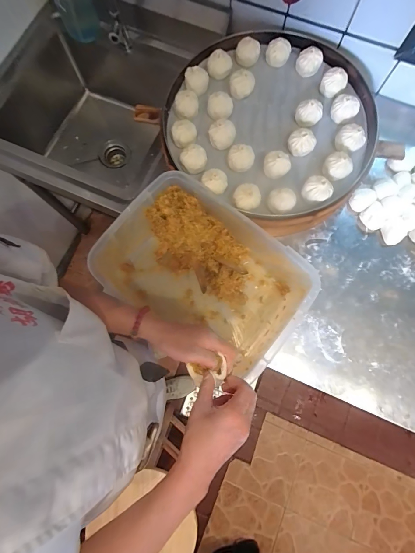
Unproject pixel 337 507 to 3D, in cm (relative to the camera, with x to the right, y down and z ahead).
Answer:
(56.8, 100.9, 123.2)

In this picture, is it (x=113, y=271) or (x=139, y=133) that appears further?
(x=139, y=133)

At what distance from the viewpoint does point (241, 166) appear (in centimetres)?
64.4

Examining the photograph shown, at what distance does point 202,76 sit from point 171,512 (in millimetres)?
831

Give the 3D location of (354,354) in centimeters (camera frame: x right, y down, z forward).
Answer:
(33.3, 17.6, 64.0)

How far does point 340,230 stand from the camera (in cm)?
71.1

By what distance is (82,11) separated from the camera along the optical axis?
86.3 centimetres

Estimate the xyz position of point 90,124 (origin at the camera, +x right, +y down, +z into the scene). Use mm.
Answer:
(-439, -568, 1059)

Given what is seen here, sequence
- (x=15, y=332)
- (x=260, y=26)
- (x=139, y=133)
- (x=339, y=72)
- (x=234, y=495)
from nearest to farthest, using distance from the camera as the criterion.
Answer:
(x=15, y=332), (x=339, y=72), (x=260, y=26), (x=139, y=133), (x=234, y=495)

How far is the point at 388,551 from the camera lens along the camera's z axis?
3.938 feet

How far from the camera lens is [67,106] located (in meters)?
1.125

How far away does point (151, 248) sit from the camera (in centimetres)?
68.4

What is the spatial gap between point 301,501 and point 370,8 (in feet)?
5.581

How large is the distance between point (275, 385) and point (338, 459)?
0.411 metres

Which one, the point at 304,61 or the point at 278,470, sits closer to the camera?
the point at 304,61

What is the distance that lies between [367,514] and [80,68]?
2.131 meters

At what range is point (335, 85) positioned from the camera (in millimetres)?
682

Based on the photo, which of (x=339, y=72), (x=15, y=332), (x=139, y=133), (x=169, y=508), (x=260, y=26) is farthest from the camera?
(x=139, y=133)

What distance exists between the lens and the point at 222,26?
77.5 cm

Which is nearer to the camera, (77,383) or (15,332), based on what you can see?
(15,332)

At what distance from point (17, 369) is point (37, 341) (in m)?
0.028

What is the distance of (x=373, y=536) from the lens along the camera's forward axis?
47.63 inches
